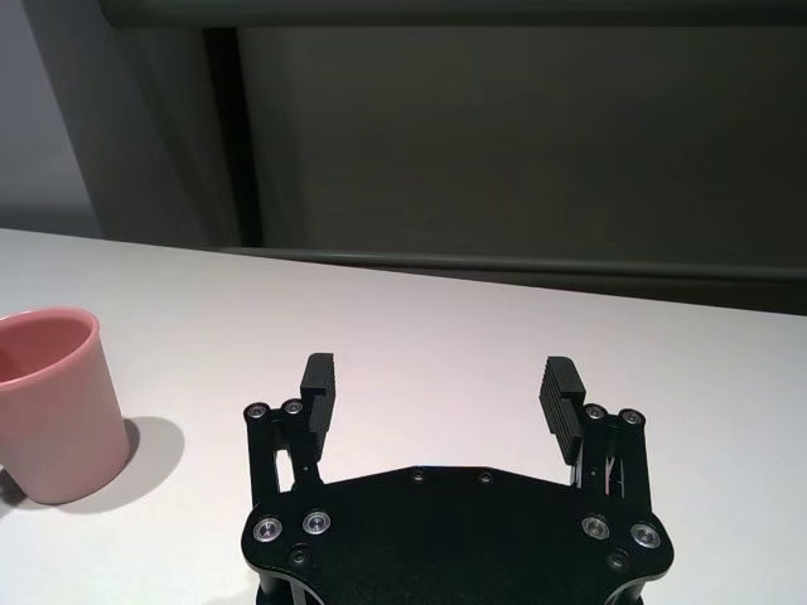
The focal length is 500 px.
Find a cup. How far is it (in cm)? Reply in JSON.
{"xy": [51, 403], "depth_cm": 22.7}
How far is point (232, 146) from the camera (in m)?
0.94
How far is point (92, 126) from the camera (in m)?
0.60
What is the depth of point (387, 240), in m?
0.97
